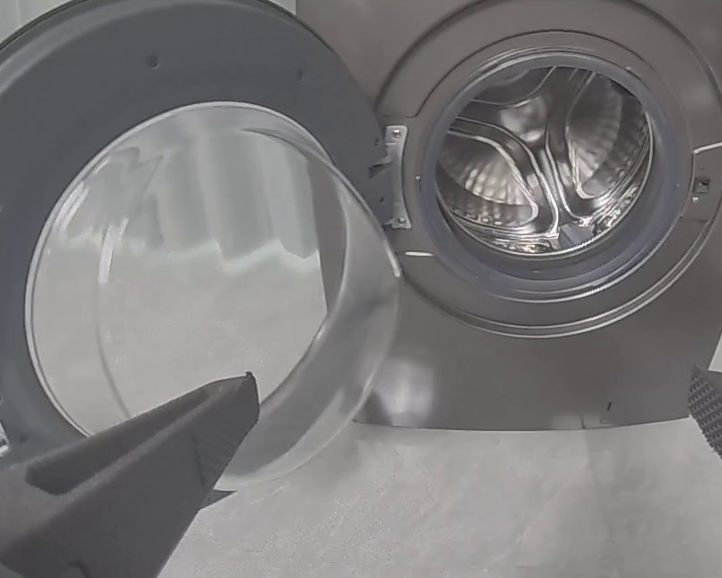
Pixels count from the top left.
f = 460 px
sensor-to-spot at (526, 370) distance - 67 cm
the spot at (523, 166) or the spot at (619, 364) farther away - the spot at (523, 166)
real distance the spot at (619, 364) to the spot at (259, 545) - 58 cm
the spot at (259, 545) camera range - 68 cm
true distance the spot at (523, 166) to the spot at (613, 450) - 52 cm
